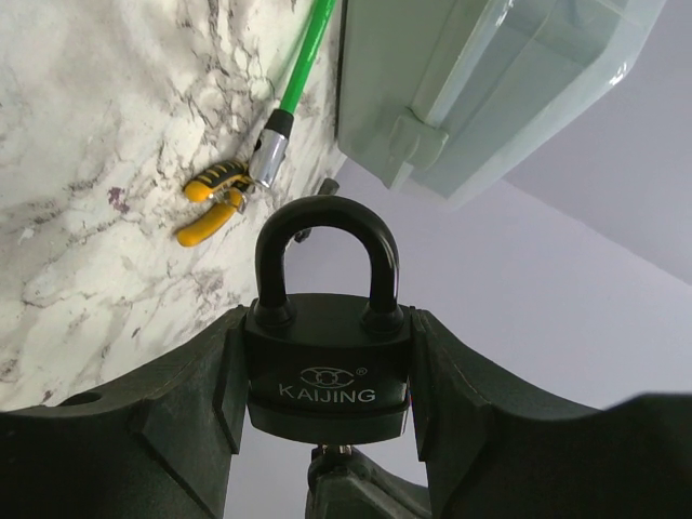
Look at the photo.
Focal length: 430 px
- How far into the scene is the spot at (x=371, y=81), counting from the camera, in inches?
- approx. 16.8 in
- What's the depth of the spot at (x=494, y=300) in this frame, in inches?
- approx. 33.5 in
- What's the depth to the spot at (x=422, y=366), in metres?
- approx. 0.116 m
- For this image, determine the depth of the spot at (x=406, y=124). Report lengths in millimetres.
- approx. 441 mm
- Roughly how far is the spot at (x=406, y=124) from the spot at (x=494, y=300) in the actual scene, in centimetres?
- approx. 51.8 cm
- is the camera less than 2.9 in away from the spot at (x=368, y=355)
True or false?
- false
